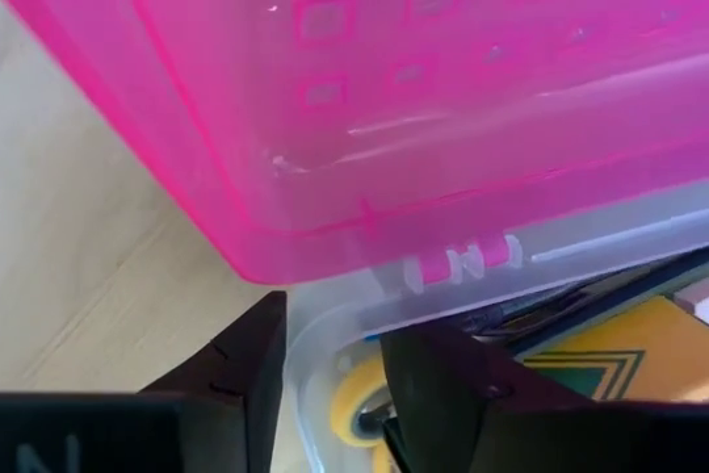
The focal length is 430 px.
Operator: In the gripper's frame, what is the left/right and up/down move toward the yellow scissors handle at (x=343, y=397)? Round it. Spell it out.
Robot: Right by zero centimetres, down by two centimetres.
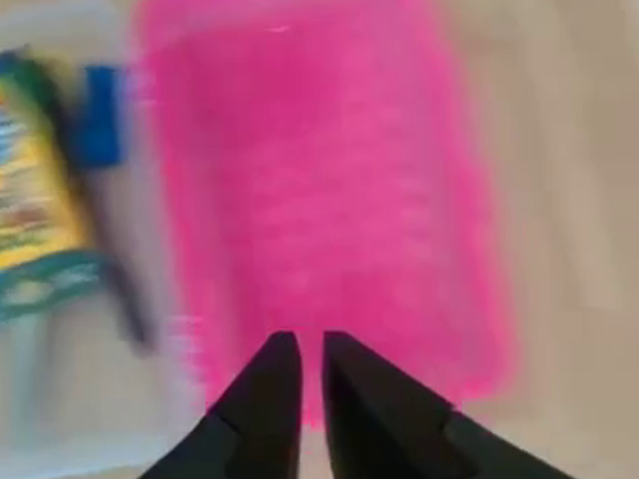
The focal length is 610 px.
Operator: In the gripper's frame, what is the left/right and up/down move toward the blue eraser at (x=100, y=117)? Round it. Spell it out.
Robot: Left by eight centimetres, up by one centimetre.
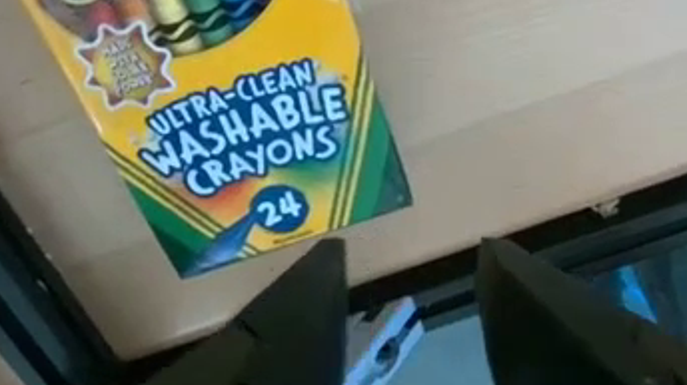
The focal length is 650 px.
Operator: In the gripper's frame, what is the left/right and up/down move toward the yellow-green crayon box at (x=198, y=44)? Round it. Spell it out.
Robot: Left by four centimetres, up by three centimetres.
